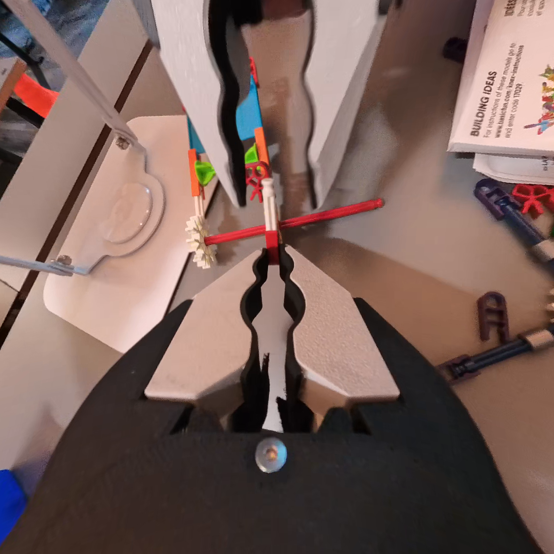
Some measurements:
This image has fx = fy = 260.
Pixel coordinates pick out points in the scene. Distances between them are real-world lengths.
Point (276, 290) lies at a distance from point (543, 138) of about 155 mm.
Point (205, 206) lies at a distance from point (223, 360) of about 170 mm.
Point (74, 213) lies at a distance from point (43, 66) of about 4066 mm.
